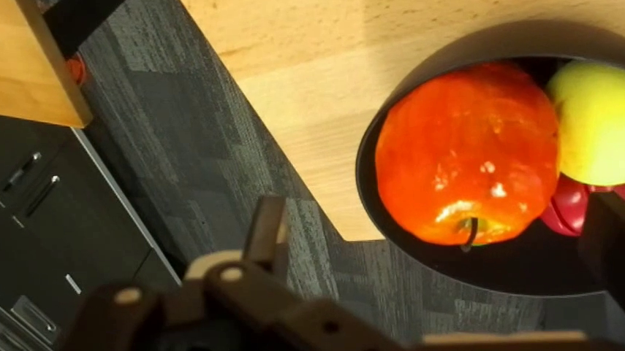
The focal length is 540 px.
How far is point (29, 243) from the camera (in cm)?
160.4
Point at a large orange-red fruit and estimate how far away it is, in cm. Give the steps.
Pixel: (468, 136)
Opposite edges: (375, 157), (557, 150)
Size in the image = √((557 - 375)² + (157 - 150)²) = 182 px
Real size ≈ 7.3 cm
Distance = focal length · real size / size in the image = 540 · 7.3 / 182 = 21.7 cm
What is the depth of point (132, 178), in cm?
200.2
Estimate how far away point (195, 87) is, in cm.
155.9
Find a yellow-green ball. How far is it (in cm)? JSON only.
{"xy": [620, 115], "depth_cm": 21.7}
